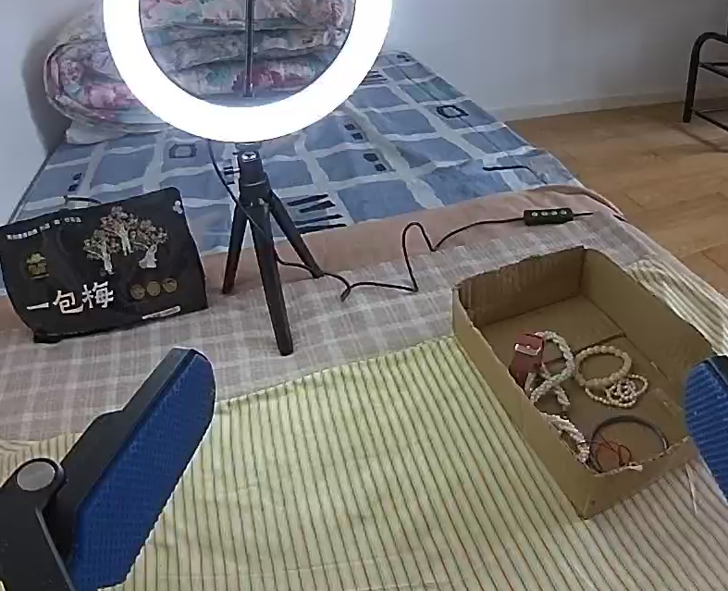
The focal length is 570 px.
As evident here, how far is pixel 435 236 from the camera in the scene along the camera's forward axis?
742mm

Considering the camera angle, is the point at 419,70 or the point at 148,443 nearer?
the point at 148,443

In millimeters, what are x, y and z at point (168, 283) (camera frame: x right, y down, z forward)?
(-220, -8, 618)

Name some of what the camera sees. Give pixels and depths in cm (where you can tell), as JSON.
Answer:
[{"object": "yellow striped cloth", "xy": [368, 564], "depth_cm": 38.9}, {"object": "shallow cardboard box", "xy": [493, 328]}]

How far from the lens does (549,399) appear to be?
1.616 feet

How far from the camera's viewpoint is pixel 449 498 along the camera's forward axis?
0.43 meters

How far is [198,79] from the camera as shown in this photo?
1.16 m

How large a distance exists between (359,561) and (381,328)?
269mm

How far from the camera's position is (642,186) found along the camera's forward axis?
1488 millimetres

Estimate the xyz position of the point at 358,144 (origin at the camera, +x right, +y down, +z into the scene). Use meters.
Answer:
(-0.013, -0.287, 1.065)

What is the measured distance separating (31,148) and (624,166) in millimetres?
1632

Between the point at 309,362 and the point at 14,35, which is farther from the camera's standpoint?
the point at 14,35

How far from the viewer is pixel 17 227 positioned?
1.797ft

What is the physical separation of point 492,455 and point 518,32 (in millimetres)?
1713

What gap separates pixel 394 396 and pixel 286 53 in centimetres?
93.1

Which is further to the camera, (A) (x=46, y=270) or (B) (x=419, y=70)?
(B) (x=419, y=70)

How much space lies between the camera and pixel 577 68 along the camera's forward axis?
1882 millimetres

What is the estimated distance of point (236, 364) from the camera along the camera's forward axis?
1.885ft
